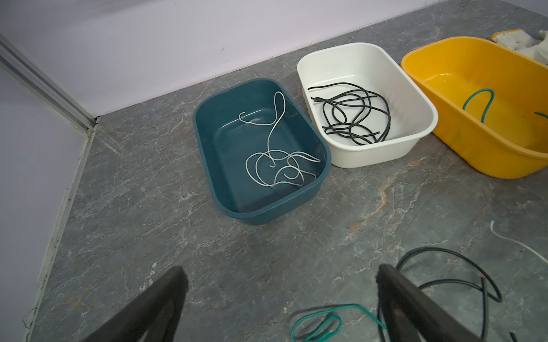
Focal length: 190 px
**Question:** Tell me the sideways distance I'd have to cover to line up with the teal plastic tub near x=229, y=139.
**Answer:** Something like 9.0 centimeters left.

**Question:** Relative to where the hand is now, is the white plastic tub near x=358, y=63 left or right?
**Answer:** It's right for the white plastic tub near x=358, y=63.

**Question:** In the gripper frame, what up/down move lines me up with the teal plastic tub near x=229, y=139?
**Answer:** It's 3.4 centimeters down in the gripper's frame.

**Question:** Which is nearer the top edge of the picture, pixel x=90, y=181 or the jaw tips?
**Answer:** Pixel x=90, y=181 is closer to the top edge than the jaw tips.

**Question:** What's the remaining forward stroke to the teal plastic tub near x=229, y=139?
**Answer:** Around 30.1 centimeters forward.

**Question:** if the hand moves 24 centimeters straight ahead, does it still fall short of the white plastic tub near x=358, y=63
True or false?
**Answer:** true

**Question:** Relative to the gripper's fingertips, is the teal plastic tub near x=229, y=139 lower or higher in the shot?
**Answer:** In the shot, the teal plastic tub near x=229, y=139 appears higher than the gripper's fingertips.

